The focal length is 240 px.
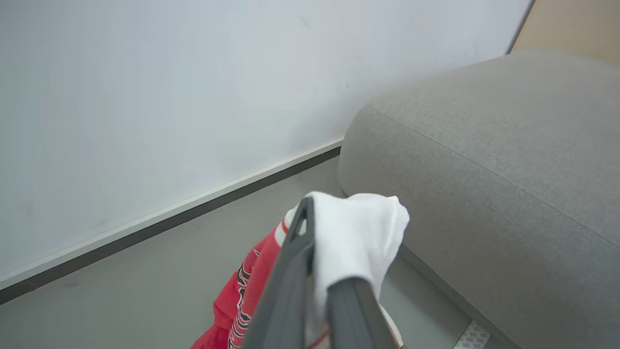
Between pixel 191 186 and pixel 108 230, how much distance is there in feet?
0.689

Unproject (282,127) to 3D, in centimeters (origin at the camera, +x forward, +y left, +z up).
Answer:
(67.9, 8.0, 16.5)

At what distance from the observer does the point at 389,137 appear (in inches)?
17.72

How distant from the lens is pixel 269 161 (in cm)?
72.4

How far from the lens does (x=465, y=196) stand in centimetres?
36.3

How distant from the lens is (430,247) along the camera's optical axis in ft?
1.453

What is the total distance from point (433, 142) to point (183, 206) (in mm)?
600

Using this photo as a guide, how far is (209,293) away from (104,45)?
50.6 cm

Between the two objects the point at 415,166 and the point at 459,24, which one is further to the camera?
the point at 459,24

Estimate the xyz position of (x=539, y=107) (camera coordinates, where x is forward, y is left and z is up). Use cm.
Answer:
(41.2, -42.1, 14.2)

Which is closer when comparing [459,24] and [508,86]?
[508,86]

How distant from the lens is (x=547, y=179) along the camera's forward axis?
313 mm

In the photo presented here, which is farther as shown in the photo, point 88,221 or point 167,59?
point 88,221

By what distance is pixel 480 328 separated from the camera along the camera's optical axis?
48.3cm

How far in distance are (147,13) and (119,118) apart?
194mm

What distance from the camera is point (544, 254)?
0.979 ft

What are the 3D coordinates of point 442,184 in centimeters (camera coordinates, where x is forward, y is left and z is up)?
(38.7, -21.9, 0.1)

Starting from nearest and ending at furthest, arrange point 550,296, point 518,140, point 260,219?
point 550,296 < point 518,140 < point 260,219

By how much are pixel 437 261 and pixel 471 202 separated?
0.145 metres

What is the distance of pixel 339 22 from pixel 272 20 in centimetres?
18.9

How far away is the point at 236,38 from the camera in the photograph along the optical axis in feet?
1.557

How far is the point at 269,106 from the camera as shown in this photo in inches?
24.18

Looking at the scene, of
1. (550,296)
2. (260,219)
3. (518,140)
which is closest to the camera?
(550,296)
